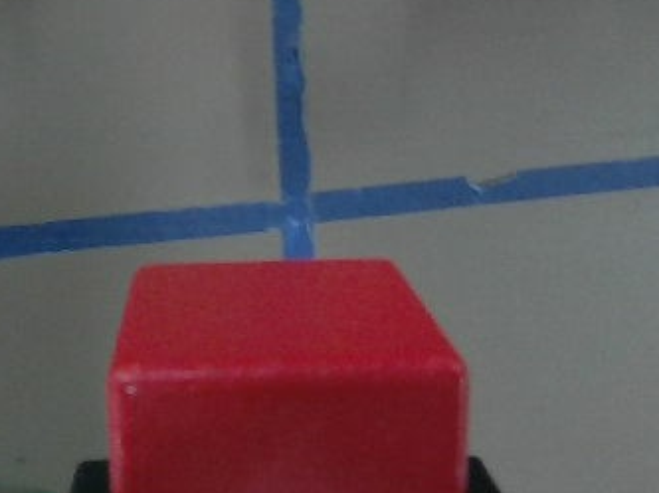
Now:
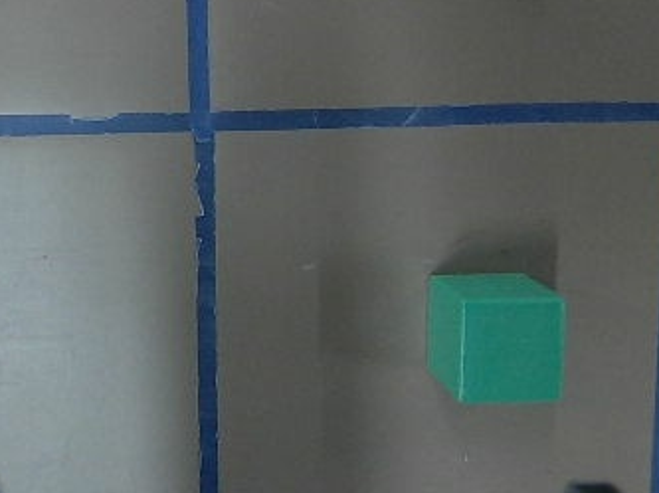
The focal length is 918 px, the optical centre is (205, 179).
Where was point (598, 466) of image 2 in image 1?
out of view
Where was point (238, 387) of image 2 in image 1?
out of view
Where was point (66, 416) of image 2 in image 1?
out of view
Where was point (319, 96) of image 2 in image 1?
out of view
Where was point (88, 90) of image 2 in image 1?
out of view
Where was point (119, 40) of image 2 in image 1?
out of view
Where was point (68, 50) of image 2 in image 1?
out of view
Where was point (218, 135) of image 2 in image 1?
out of view
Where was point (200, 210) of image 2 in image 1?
out of view
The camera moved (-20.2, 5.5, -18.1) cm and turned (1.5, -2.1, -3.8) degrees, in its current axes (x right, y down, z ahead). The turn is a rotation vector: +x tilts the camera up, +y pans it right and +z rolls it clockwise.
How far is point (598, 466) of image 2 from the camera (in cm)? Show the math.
Same point in image 1: out of view, so can't triangulate
Depth by eye ≈ 48.4 cm
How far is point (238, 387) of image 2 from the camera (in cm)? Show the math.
Same point in image 1: out of view, so can't triangulate
Depth by eye ≈ 46.4 cm
